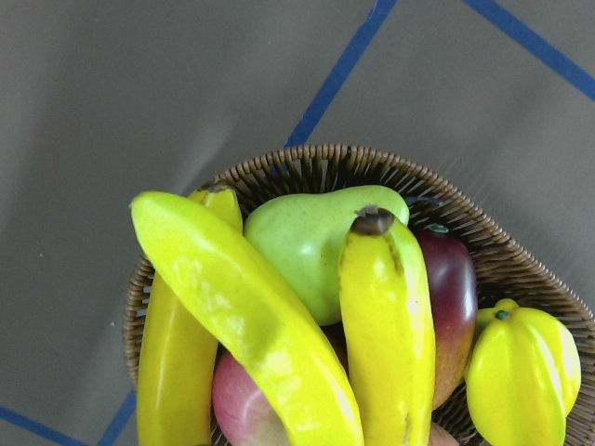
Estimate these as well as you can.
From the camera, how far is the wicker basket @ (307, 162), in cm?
about 23 cm

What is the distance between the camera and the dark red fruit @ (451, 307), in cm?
about 23 cm

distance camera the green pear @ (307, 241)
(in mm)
about 201 mm

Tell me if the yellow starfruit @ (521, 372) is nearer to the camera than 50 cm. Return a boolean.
true

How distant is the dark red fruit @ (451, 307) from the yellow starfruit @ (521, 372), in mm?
about 56 mm

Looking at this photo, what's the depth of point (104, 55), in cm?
about 25 cm

